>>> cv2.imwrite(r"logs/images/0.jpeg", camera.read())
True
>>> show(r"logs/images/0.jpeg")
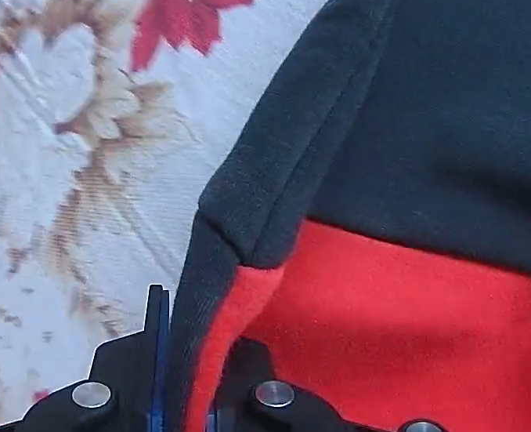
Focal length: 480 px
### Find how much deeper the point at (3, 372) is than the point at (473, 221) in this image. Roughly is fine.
14 centimeters

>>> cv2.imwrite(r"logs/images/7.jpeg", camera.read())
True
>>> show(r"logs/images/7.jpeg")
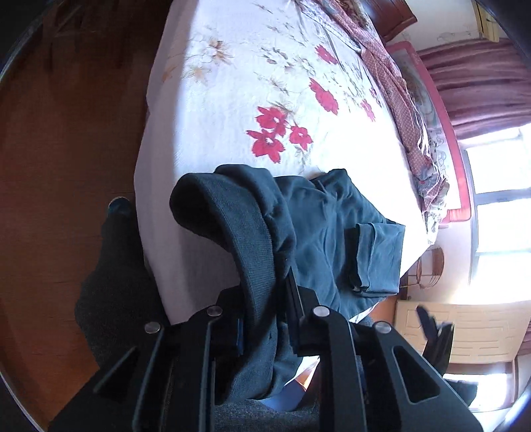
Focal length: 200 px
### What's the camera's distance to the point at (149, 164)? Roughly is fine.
19 centimeters

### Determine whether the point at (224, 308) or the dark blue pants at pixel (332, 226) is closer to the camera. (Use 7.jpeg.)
the point at (224, 308)

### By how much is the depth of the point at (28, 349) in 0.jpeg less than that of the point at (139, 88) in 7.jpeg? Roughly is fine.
27 centimeters

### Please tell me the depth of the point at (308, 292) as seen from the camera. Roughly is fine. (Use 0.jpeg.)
16 centimeters

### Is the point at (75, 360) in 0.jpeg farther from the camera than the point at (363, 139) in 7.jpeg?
no

